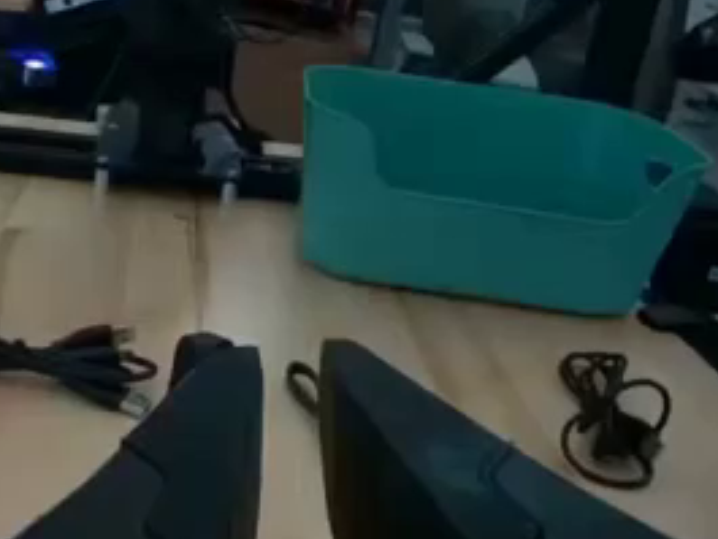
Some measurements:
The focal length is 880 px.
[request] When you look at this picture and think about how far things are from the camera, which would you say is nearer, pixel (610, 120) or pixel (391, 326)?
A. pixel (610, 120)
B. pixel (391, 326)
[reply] B.
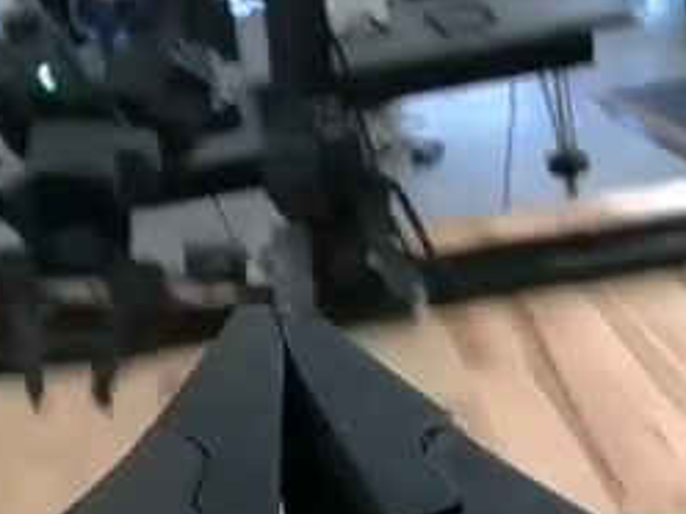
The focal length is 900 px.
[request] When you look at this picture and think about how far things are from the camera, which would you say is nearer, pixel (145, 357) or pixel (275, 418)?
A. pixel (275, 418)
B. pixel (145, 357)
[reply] A.
